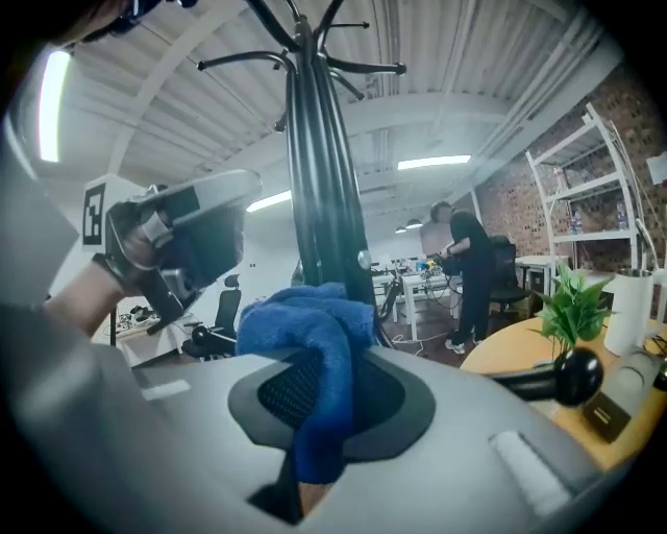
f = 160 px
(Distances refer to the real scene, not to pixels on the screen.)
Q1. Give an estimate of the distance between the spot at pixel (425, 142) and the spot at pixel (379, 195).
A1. around 1.79 meters

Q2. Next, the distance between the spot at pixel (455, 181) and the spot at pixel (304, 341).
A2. around 4.85 meters

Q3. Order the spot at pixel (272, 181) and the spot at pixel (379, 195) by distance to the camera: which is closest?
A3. the spot at pixel (272, 181)

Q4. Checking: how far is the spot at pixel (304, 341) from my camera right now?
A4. around 0.09 meters

